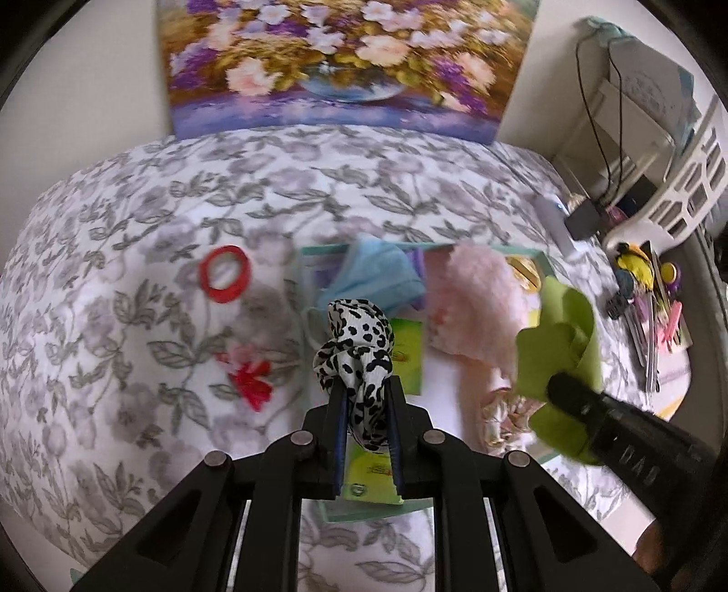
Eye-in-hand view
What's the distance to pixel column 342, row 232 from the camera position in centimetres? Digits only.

29.8

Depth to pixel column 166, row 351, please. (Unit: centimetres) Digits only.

22.1

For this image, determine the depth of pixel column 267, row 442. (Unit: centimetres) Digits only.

20.6

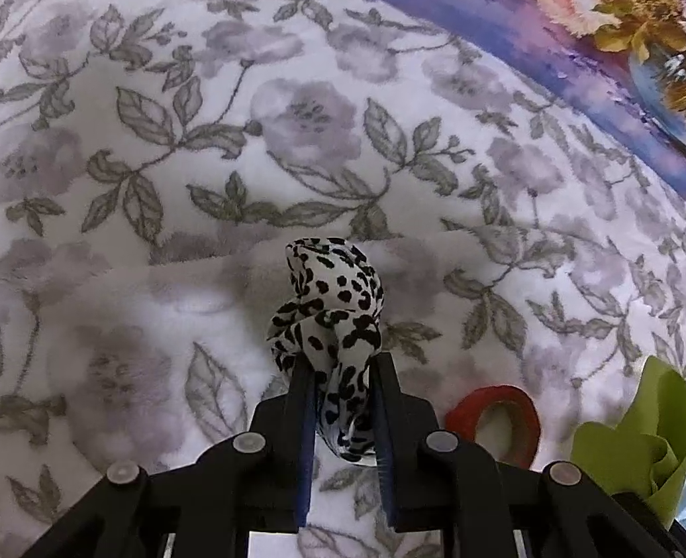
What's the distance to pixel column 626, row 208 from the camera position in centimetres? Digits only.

29.3

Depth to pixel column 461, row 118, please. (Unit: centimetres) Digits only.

26.6

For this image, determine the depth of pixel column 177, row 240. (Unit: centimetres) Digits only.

19.0

